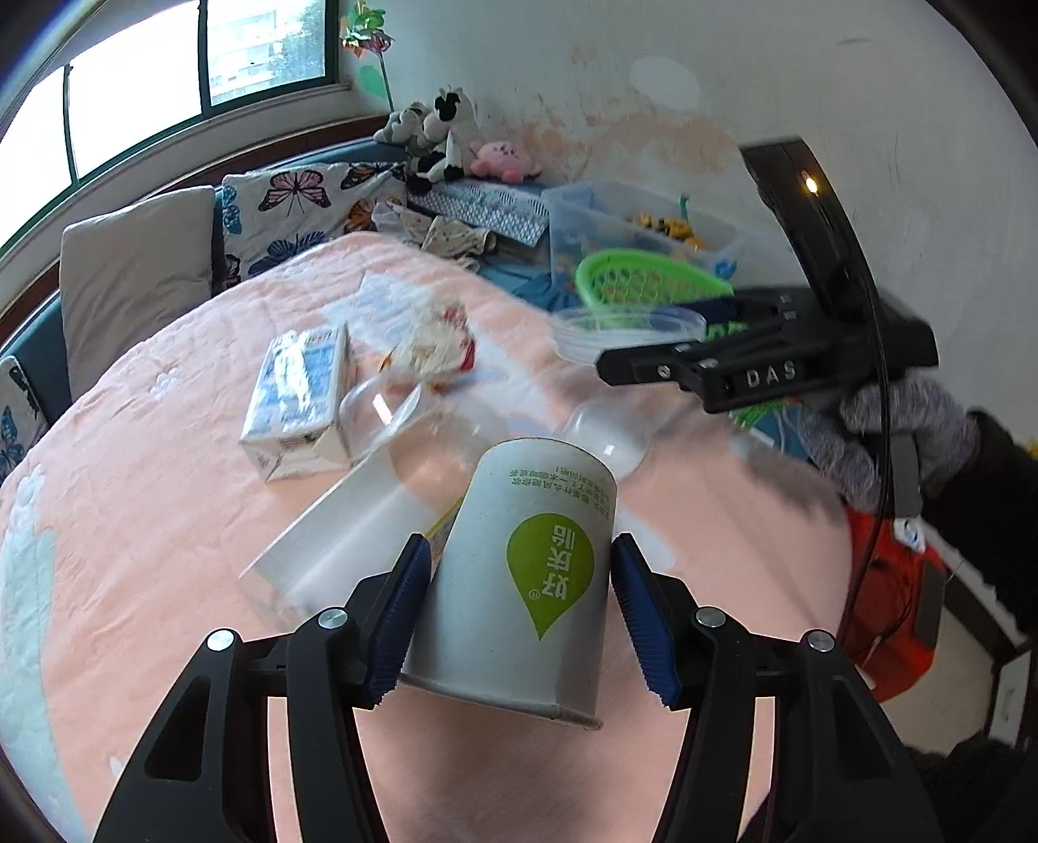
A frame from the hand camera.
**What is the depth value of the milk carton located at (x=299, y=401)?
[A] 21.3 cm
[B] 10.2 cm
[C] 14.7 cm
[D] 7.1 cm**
A

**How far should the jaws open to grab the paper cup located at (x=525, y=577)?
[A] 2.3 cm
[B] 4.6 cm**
B

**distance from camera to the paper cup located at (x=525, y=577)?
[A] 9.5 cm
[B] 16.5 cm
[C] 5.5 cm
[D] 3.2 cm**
A

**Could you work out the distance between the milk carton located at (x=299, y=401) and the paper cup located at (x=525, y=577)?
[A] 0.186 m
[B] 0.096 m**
A

